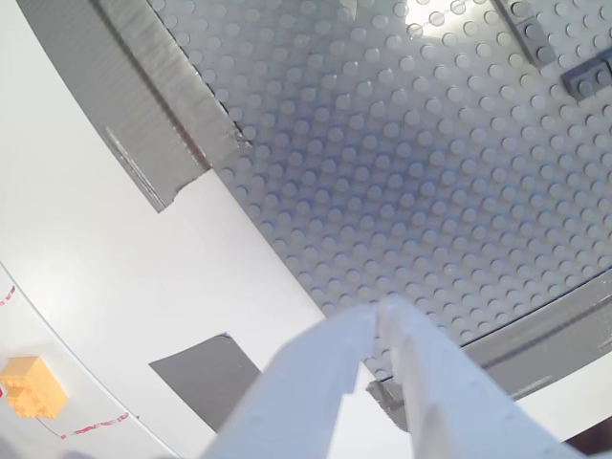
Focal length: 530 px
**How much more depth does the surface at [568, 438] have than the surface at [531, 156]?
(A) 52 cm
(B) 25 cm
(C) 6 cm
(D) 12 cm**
C

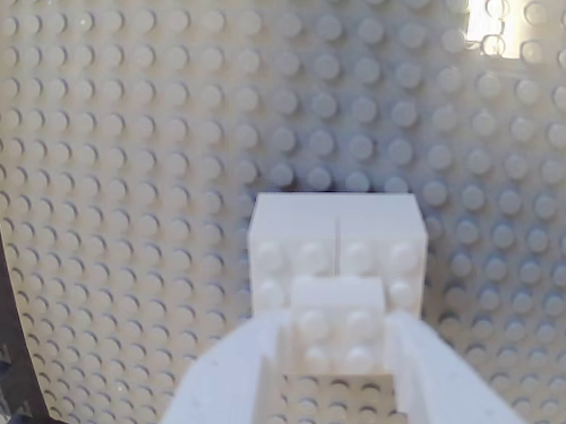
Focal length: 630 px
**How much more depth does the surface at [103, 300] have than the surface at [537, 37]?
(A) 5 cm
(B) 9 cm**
A

